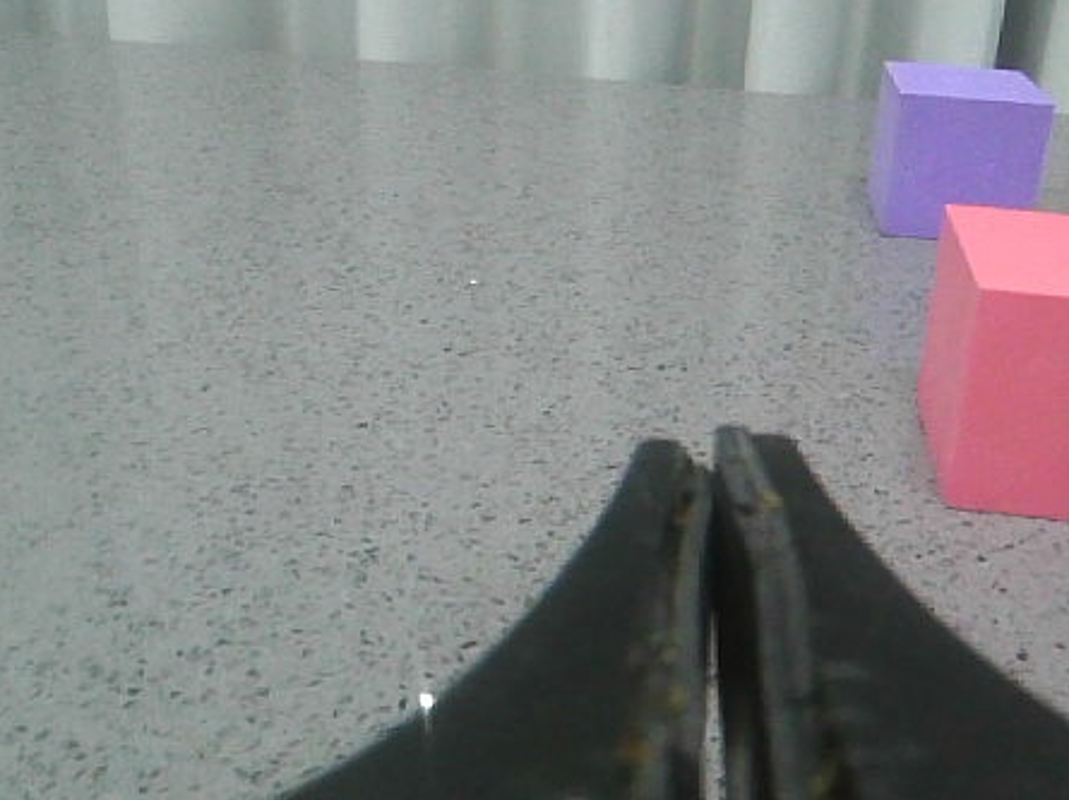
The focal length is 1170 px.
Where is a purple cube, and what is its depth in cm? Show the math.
Position in the image: (959, 138)
Endpoints: (873, 146), (1043, 159)
Apparent span = √((1043 - 873)² + (159 - 146)²) = 170 px
Real span ≈ 6.8 cm
Distance = focal length × real span / apparent span = 1170 × 6.8 / 170 = 46.8 cm
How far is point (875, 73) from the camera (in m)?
0.720
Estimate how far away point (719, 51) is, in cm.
71.2
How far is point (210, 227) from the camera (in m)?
0.435
